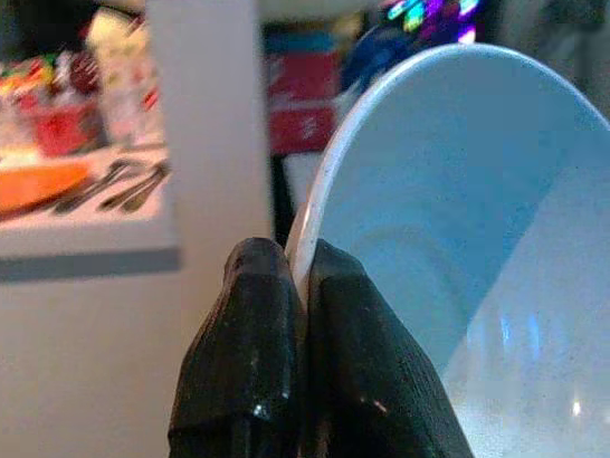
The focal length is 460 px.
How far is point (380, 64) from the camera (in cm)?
103.6
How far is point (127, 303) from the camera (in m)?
0.514
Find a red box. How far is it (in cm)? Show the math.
Position in the image: (298, 75)
Edge pixels: (301, 53), (304, 100)
Size in pixels = √((304 - 301)² + (100 - 53)²) = 47 px
Actual size ≈ 9.6 cm
Distance = focal length × actual size / size in pixels = 460 × 9.6 / 47 = 94.0 cm
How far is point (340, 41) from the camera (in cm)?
109.1
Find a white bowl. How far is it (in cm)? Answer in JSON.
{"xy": [461, 180], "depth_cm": 14.8}
